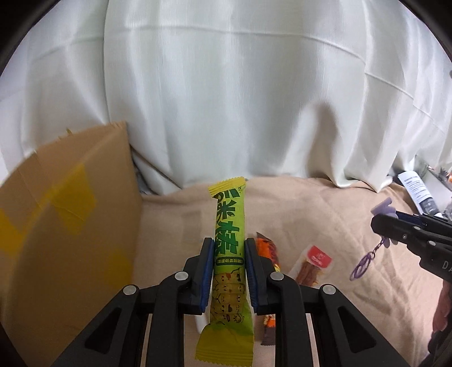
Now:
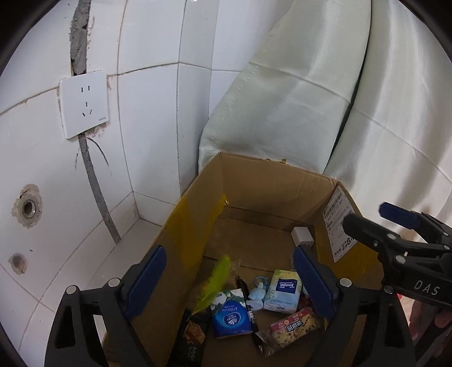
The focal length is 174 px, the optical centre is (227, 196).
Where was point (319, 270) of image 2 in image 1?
on the gripper
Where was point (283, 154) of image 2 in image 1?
[63, 125]
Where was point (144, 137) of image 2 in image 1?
out of view
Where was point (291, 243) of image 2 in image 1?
hidden
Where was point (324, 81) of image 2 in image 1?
out of view
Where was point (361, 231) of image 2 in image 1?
on the gripper
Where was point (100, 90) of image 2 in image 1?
out of view
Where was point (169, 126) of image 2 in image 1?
out of view
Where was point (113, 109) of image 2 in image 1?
out of view
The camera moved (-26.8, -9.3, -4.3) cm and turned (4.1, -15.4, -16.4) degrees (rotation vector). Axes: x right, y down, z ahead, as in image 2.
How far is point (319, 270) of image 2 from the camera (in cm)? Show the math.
Same point in image 1: it moves with the camera, so can't triangulate
Estimated depth: about 7.5 cm
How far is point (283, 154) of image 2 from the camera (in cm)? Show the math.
Same point in image 1: (63, 125)
Lens distortion: too large to triangulate
Estimated depth: about 28.0 cm
